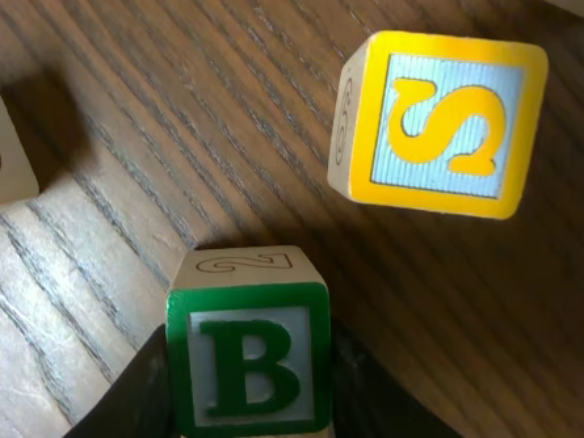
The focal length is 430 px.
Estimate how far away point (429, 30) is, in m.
0.10
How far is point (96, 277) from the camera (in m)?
0.11
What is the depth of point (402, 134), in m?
0.07
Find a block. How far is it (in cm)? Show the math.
Pixel: (438, 104)
Endpoints: (426, 209), (447, 37)
Apparent size = sqrt((447 - 426)^2 + (209 - 37)^2) = 173 px
True size ≈ 2.9 cm
Depth = focal length * true size / apparent size = 430 * 2.9 / 173 = 7.2 cm
